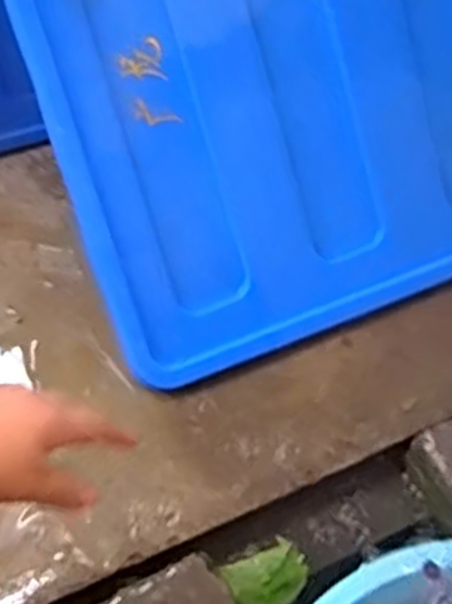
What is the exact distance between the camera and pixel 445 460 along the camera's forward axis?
0.804m

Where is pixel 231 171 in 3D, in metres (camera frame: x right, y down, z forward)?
(0.005, -0.127, 0.810)

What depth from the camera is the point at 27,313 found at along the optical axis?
33.62 inches

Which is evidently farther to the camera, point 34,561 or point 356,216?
point 356,216

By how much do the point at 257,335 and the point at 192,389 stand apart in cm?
8.2

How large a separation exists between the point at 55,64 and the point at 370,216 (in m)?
0.350

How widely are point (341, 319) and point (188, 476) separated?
21.7cm

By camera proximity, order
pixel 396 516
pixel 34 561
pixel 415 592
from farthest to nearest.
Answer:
pixel 396 516 → pixel 34 561 → pixel 415 592

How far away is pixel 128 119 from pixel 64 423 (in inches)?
15.41

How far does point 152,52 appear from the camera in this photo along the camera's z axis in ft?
2.475

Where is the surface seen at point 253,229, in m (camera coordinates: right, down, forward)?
(0.026, -0.072, 0.829)

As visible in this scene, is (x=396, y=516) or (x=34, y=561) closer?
(x=34, y=561)

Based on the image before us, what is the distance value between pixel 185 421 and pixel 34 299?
0.199m

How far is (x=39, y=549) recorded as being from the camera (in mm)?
749

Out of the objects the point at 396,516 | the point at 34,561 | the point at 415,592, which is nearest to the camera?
the point at 415,592

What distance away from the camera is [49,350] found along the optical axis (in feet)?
2.778

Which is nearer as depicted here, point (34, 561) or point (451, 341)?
point (34, 561)

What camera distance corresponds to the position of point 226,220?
0.819 metres

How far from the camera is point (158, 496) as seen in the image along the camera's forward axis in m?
0.784

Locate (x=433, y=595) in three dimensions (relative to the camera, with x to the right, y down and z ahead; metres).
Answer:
(0.141, 0.201, 0.637)

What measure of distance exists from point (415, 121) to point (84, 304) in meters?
0.383

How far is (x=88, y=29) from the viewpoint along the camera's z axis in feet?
2.408

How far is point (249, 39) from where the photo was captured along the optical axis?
2.558ft
